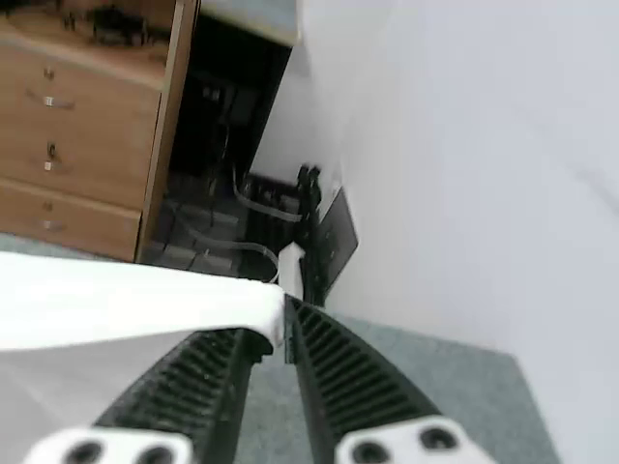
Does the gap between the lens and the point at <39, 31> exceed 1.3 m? No.
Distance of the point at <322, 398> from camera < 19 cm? Yes.
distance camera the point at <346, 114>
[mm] 1282 mm.
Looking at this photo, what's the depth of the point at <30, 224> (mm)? 1109 mm.
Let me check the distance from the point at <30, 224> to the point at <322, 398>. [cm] 123.3 cm.
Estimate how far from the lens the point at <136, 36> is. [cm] 93.8 cm.
